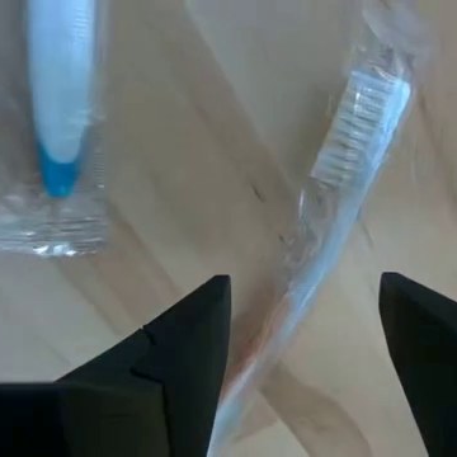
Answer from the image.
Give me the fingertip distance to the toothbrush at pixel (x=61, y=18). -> approximately 9.3 centimetres
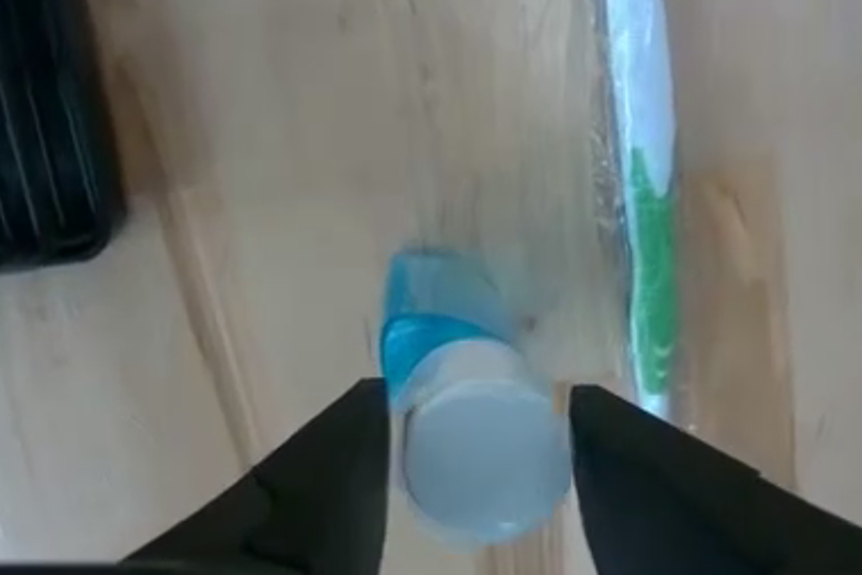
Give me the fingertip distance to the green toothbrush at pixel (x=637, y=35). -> approximately 9.9 centimetres
